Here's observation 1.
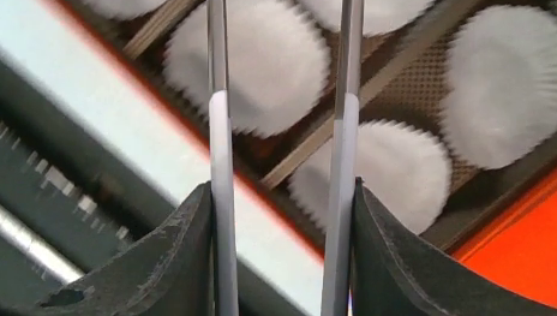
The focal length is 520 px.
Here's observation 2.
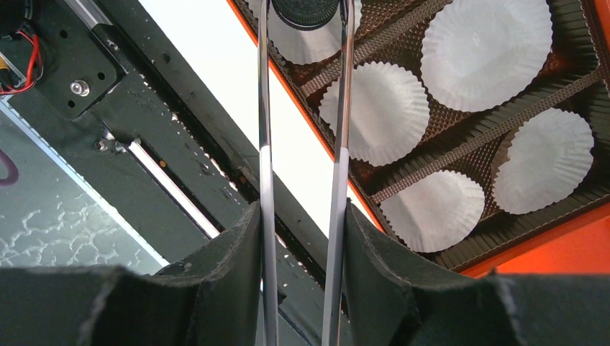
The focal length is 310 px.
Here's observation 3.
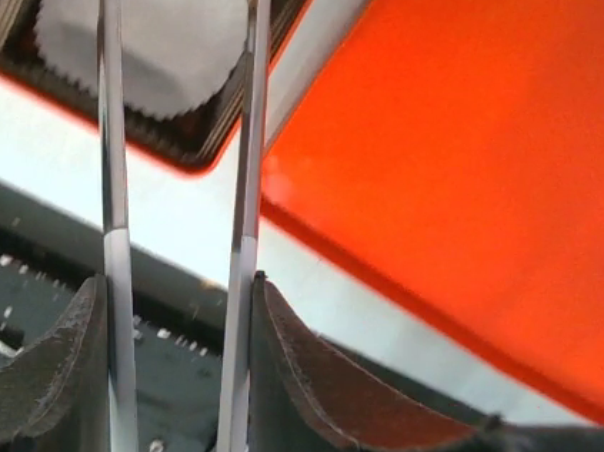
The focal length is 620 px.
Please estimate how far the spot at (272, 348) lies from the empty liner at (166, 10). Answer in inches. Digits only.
8.6
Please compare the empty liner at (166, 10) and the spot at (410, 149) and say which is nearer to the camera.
empty liner at (166, 10)
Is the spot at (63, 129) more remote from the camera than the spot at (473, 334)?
No.
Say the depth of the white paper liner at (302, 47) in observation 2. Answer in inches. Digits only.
9.8
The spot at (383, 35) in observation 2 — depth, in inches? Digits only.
8.3
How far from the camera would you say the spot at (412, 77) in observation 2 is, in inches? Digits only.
9.4
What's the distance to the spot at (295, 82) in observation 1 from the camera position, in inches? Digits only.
12.0
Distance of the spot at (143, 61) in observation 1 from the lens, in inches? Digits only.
11.0
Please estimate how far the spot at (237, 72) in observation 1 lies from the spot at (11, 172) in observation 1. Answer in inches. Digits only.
6.6
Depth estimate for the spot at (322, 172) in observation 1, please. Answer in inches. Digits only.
12.7
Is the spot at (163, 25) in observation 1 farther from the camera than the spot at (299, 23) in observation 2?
Yes.
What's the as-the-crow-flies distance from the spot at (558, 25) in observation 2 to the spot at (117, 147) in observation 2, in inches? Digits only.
14.8
